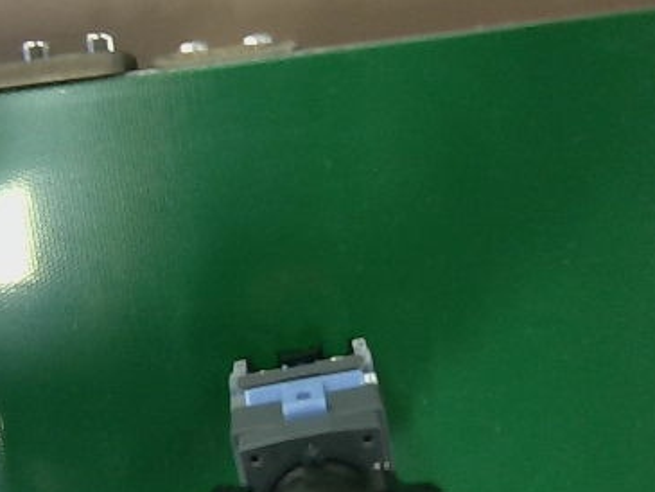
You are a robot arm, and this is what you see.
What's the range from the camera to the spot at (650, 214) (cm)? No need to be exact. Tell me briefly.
The depth of the spot at (650, 214) is 20 centimeters.
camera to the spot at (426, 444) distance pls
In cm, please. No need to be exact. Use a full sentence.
By my estimate, the spot at (426, 444) is 20 centimeters from the camera.
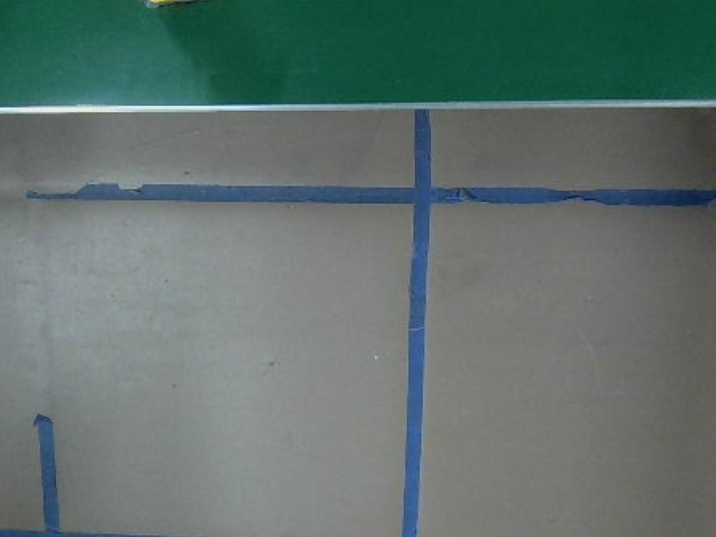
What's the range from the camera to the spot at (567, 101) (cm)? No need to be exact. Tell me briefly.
The depth of the spot at (567, 101) is 38 centimeters.
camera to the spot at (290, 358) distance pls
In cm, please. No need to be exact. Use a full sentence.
By my estimate, the spot at (290, 358) is 48 centimeters from the camera.
